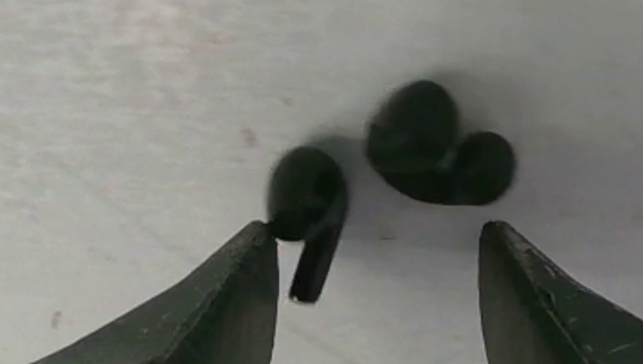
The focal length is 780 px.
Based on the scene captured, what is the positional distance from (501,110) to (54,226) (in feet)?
0.326

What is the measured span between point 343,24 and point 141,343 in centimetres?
6.6

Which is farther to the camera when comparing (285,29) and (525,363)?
(285,29)

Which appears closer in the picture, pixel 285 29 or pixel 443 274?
pixel 285 29

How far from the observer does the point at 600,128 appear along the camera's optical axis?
0.132 meters

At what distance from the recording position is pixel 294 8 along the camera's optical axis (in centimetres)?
13.2

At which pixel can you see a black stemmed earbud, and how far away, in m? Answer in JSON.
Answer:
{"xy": [308, 200], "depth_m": 0.145}

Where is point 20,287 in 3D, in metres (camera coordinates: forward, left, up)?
(0.186, 0.069, -0.024)

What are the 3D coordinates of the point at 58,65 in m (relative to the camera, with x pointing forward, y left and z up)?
(0.150, 0.049, 0.022)

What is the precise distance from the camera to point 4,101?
0.515 ft

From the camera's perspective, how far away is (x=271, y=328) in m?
0.142

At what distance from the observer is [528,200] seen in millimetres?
143

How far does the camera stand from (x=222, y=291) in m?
0.107

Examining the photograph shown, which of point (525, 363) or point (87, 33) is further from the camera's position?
point (87, 33)

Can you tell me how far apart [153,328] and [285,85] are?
0.059m

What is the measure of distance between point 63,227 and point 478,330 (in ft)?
0.301

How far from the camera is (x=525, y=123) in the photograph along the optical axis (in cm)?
13.5

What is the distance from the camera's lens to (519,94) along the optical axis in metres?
0.132
